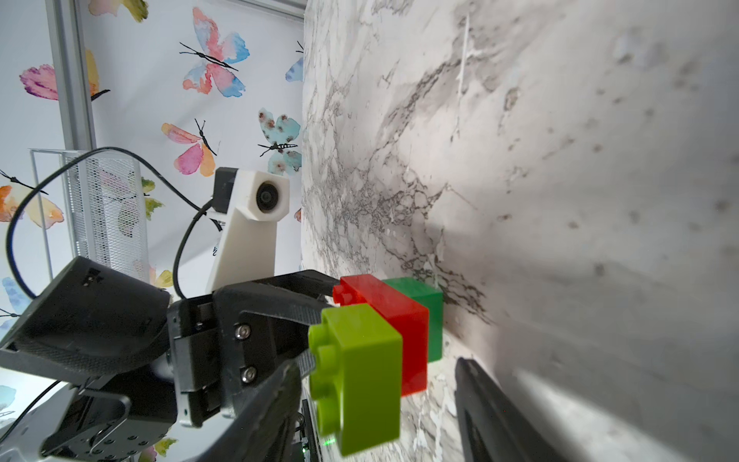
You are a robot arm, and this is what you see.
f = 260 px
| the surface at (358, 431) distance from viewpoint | 0.08 m |
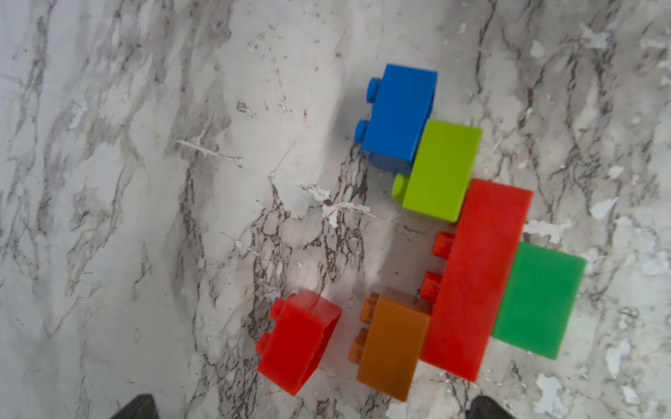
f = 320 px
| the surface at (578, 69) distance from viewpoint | 0.14 m |
